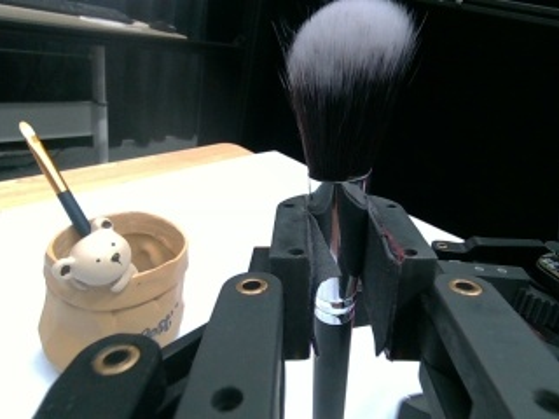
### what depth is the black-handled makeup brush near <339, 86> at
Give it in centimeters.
Looks like 7.9 cm.

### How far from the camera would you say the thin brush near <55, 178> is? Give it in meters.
0.222 m, roughly.

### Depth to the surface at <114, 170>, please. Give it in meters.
Maybe 0.520 m.

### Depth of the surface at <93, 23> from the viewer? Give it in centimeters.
I'd estimate 116.1 cm.

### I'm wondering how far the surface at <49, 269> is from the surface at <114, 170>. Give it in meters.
About 0.341 m apart.

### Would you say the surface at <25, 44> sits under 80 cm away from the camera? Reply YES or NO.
NO

